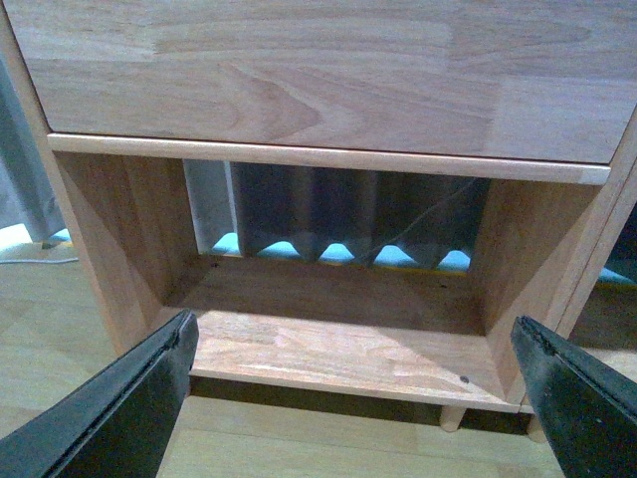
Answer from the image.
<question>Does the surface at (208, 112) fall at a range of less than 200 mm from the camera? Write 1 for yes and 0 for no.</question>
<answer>0</answer>
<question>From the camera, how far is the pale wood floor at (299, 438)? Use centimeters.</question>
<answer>Maybe 63.4 cm.</answer>
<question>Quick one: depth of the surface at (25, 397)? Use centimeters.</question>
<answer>70.0 cm from the camera.</answer>
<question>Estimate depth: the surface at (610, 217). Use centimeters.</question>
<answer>That's 37.9 cm.</answer>
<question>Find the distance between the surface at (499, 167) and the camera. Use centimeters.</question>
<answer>Estimated at 35.8 cm.</answer>
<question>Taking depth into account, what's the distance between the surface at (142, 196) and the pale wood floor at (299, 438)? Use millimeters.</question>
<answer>It's about 447 mm.</answer>
